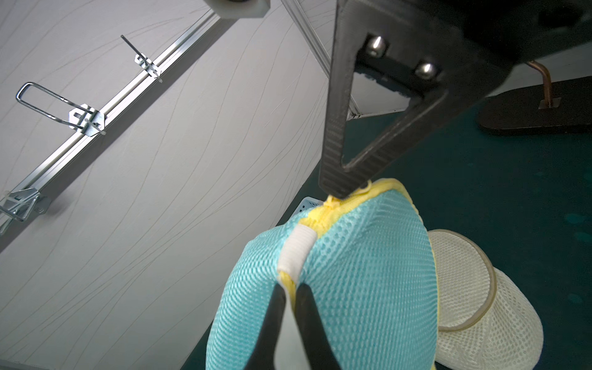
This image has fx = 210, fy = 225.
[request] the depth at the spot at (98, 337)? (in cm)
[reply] I'd say 54.1 cm.
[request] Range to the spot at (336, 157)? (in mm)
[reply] Depth: 97 mm.
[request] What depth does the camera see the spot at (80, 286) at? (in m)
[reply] I'd estimate 0.513 m.
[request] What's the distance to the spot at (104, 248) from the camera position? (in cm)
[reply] The depth is 53.2 cm.
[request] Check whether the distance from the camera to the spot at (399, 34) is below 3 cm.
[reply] Nope
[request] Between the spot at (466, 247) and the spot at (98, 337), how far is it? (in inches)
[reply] It comes to 33.7 in.
